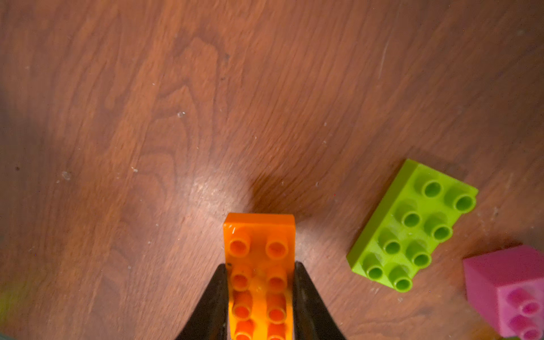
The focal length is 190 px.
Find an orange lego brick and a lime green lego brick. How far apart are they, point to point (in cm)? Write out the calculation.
Orange lego brick: at (259, 235), depth ≈ 8.2 cm
Lime green lego brick: at (425, 200), depth ≈ 9.3 cm
Difference across the image ≈ 8.2 cm
Depth difference = 9.3 - 8.2 = 1.1 cm
Total distance = sqrt(difference across the image^2 + depth difference^2) = sqrt(8.2^2 + 1.1^2) = 8.3 cm
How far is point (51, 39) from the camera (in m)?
0.095
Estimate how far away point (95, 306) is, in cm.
14.1
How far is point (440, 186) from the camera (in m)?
0.087
